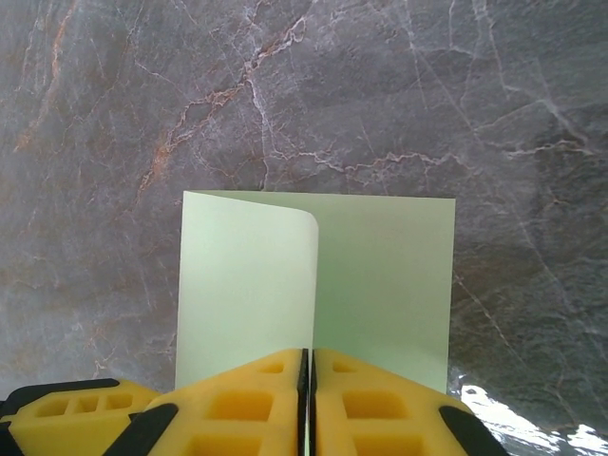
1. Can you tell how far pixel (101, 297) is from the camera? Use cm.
Approximately 21.5 cm.
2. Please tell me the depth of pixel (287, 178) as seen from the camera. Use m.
Pixel (287, 178) sits about 0.121 m away.
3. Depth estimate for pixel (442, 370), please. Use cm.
Its depth is about 9.8 cm.
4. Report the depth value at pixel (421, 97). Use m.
Its depth is about 0.092 m.
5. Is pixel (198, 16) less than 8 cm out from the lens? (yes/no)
No
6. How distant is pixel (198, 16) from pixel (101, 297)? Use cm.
They're about 16.4 cm apart.
